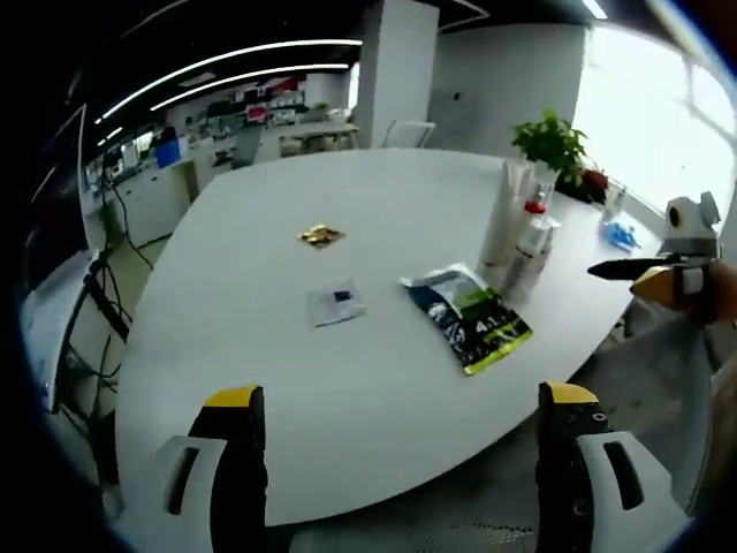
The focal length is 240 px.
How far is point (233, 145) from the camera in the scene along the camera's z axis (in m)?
1.61

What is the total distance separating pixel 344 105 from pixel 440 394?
565.2 centimetres

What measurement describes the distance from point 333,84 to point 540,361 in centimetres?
579.5

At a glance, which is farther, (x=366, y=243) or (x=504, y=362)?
(x=366, y=243)

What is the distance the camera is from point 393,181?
67.4 cm

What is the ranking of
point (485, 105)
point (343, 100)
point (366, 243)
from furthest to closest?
1. point (343, 100)
2. point (485, 105)
3. point (366, 243)

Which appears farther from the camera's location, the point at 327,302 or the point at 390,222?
the point at 390,222

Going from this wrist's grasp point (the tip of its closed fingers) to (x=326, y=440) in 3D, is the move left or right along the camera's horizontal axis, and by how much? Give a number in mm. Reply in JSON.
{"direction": "left", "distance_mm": 55}

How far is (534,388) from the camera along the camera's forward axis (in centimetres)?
22.0

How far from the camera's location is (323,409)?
19.9cm

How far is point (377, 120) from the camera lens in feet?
7.25

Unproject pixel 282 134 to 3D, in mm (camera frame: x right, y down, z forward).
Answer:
(-1047, -1432, 1839)

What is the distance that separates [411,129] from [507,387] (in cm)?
133.2

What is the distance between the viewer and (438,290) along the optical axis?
1.063ft

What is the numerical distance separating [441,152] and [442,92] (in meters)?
2.27

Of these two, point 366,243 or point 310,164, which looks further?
point 310,164

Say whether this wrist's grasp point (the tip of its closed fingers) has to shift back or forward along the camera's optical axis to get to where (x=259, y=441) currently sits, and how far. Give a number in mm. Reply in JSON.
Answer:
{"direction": "back", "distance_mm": 60}

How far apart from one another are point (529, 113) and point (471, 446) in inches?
109.82

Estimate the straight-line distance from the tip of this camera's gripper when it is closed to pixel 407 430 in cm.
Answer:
10.5

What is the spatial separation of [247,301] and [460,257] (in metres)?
0.34

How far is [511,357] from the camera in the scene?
9.92 inches

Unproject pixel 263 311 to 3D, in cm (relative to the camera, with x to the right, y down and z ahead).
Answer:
(-16.5, 3.5, 27.9)

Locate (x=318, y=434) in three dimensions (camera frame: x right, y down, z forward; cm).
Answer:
(-6.5, 13.3, 17.9)

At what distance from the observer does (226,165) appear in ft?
6.75

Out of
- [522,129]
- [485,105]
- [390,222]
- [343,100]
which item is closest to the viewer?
[390,222]

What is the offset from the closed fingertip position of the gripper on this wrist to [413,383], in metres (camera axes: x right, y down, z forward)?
(0.024, 0.047, 0.103)

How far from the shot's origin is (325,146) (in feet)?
11.15
